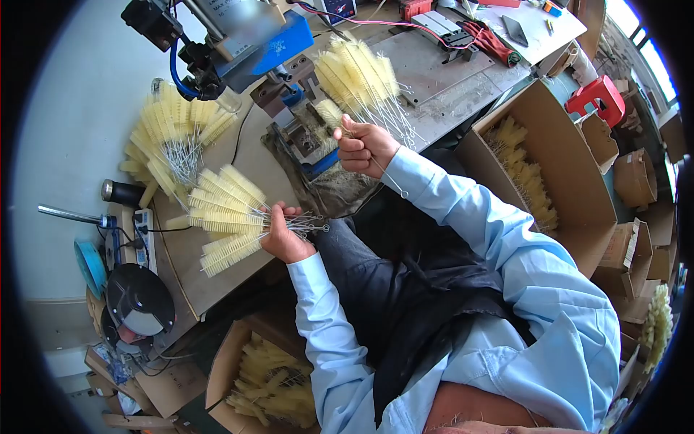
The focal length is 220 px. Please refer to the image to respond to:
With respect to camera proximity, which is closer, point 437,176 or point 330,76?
point 437,176

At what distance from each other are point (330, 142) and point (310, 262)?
22.8cm

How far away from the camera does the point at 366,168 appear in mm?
358

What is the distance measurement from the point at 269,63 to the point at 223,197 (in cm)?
26.7

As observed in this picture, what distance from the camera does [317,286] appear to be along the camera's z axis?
377 mm

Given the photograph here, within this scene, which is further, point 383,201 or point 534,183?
point 383,201

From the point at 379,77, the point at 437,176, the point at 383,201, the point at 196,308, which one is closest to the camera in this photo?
the point at 437,176

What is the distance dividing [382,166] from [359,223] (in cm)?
77.4

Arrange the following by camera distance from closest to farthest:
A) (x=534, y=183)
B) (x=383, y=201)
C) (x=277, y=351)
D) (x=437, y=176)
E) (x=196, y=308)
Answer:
(x=437, y=176) → (x=196, y=308) → (x=277, y=351) → (x=534, y=183) → (x=383, y=201)

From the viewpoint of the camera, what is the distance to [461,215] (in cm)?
32.7

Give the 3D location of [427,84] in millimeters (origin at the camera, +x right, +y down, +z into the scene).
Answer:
(171, -296, 434)

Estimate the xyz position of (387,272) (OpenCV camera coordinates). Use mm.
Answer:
(80, 142, 513)

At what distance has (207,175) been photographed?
353 mm

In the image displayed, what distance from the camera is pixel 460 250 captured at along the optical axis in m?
0.473

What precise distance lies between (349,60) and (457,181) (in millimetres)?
293

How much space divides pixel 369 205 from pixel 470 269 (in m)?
0.754

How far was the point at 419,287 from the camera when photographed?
0.444 meters

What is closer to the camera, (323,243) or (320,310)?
(320,310)

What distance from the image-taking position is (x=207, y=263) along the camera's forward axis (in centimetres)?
29.7

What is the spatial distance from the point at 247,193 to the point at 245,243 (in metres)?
0.104

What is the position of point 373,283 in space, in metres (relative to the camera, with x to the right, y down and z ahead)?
(0.043, 0.162, 0.488)

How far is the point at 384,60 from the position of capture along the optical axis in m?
0.408

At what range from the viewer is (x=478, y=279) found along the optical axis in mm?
418
